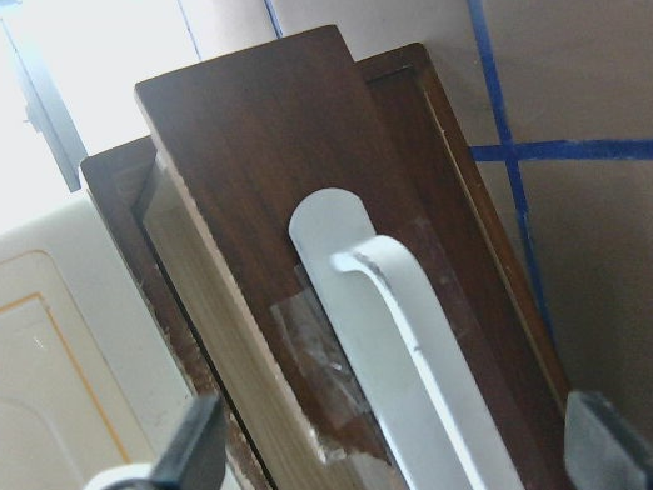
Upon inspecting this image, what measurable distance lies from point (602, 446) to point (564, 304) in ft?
0.78

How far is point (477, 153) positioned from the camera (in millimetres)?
352

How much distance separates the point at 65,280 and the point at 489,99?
0.24 m

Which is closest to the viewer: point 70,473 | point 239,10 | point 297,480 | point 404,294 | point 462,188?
point 404,294

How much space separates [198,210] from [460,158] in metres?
0.21

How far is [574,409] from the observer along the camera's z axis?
13.6 centimetres

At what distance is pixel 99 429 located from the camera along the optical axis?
0.29 m

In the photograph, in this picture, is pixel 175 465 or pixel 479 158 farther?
pixel 479 158

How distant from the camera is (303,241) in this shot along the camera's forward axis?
197mm

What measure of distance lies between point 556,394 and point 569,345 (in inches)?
1.31

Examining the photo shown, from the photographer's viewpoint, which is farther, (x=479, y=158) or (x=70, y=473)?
(x=479, y=158)

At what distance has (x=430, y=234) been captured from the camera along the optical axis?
0.22 meters

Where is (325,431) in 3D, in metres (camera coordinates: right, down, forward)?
(0.000, 0.063, 0.196)

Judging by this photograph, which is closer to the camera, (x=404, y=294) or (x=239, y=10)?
(x=404, y=294)

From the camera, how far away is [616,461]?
0.12 metres

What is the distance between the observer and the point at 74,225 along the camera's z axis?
286 millimetres

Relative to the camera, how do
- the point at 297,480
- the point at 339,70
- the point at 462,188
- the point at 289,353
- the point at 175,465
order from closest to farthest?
the point at 175,465, the point at 289,353, the point at 339,70, the point at 297,480, the point at 462,188

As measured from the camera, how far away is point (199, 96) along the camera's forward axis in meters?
0.20

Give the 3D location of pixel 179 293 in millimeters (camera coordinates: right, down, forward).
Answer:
(-73, 24, 295)

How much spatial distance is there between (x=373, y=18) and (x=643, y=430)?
0.997 feet

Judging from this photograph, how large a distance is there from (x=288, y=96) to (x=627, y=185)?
0.555 feet

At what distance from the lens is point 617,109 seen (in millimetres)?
259

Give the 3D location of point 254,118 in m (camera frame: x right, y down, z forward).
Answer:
(-0.024, -0.043, 0.202)
